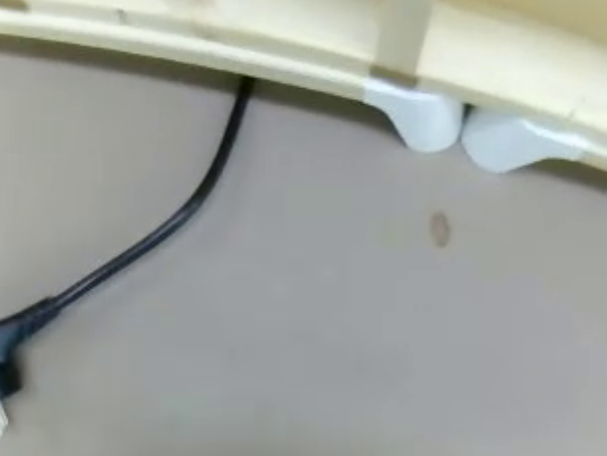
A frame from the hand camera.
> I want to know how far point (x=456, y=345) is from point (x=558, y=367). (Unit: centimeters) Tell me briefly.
The segment joining point (x=456, y=345) and point (x=558, y=367) has a length of 5.2 centimeters.
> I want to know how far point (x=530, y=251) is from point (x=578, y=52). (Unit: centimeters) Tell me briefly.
The segment joining point (x=530, y=251) and point (x=578, y=52) has a length of 10.3 centimeters.
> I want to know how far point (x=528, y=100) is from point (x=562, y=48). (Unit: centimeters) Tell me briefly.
The segment joining point (x=528, y=100) and point (x=562, y=48) has a length of 3.1 centimeters.
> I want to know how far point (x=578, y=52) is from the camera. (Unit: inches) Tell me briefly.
The range from the camera to point (x=578, y=52) is 11.5 inches.
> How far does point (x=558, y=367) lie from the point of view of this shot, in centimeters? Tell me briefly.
The depth of point (x=558, y=367) is 33.2 centimeters.
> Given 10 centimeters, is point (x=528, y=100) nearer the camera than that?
no
